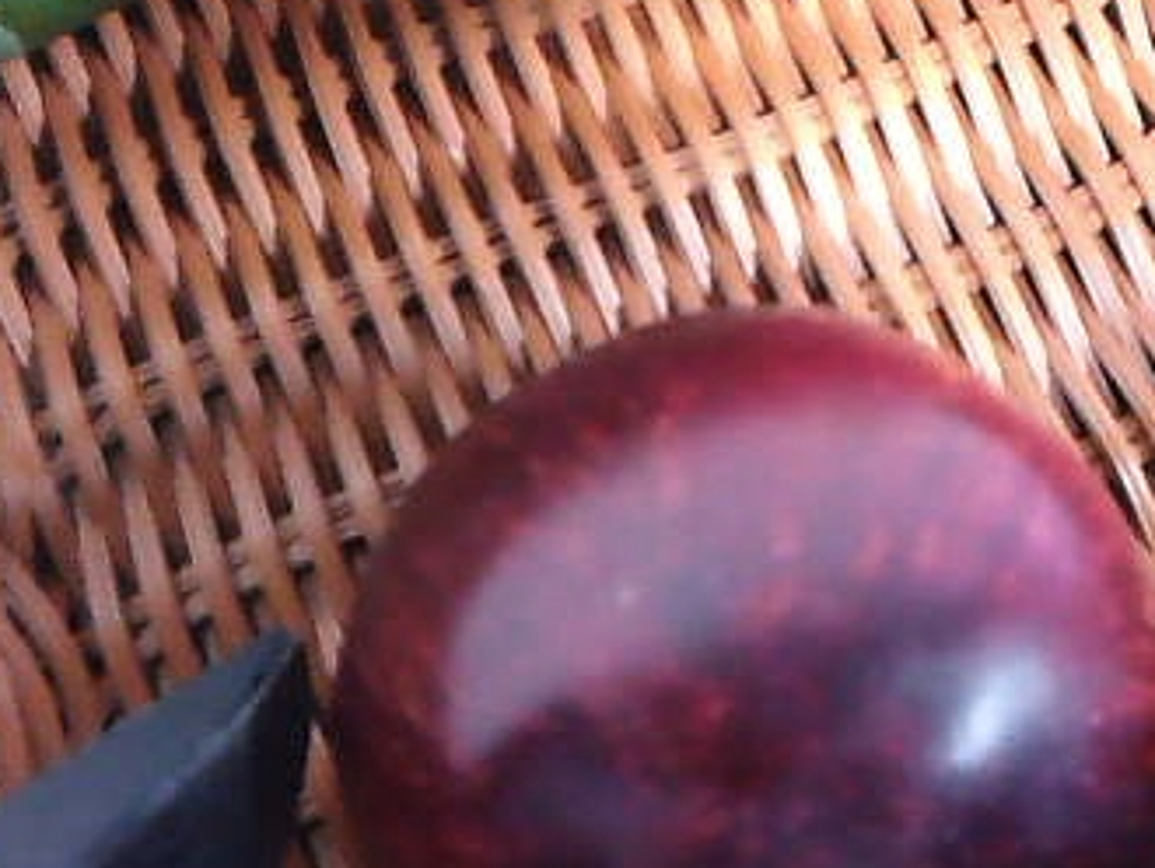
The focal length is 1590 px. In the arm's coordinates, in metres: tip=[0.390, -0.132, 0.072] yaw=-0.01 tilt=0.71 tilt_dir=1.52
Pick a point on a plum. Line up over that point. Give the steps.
Plum: at (757, 726)
Spot straight below the gripper: (774, 667)
Gap right in the image ≈ -0.002 m
Gap up in the image ≈ -0.006 m
Image right, in the arm's axes = (cos(yaw), sin(yaw)) = (cos(-0.01), sin(-0.01)) = (1.000, -0.010)
Image up, in the arm's axes = (-sin(yaw), cos(yaw)) = (0.010, 1.000)
Move = gap right · image right + gap up · image up = -0.002 · (1.000, -0.010) + (-0.006) · (0.010, 1.000) = (-0.002, -0.006) m
Goal = tip + move = (0.390, -0.132) + (-0.002, -0.006) = (0.388, -0.138) m
Distance to move = √((-0.002)² + (-0.006)²) = 0.006 m
Already lined up (within 0.02 m)? 0.006 < 0.02, so yes
